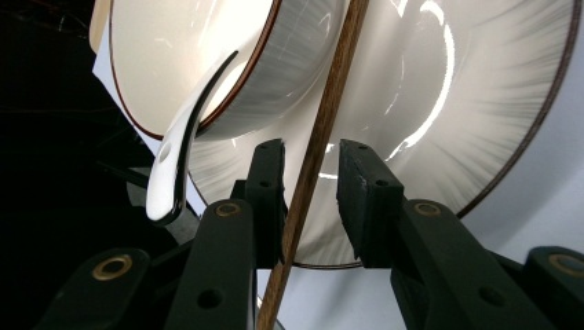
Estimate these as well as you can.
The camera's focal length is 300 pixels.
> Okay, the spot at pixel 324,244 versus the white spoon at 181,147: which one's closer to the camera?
the white spoon at 181,147
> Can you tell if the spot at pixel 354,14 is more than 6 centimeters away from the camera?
yes
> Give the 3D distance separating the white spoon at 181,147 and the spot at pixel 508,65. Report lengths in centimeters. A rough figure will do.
11 centimeters
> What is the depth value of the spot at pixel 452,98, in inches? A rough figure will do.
4 inches
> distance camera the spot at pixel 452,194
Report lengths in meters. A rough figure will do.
0.10 meters
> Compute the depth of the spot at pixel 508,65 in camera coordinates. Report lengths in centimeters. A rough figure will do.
9 centimeters
